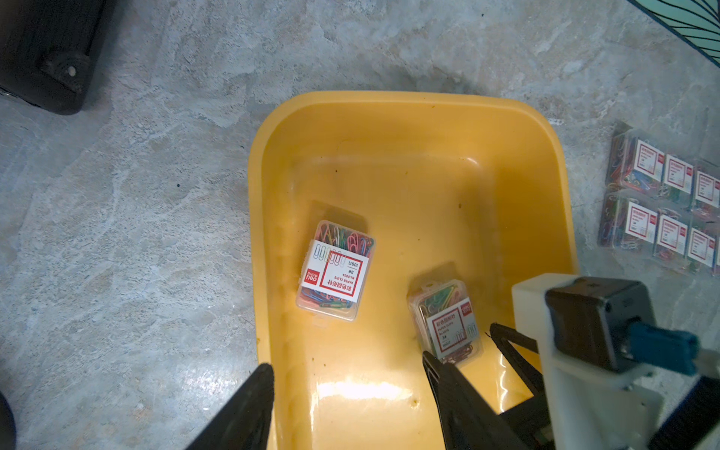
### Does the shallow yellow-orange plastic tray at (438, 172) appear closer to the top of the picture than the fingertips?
Yes.

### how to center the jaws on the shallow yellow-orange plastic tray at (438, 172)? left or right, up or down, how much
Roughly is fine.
Right by 86 mm, up by 20 mm.

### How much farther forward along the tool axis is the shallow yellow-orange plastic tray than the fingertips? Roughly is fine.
About 194 mm.

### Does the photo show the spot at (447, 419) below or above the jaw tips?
Below.

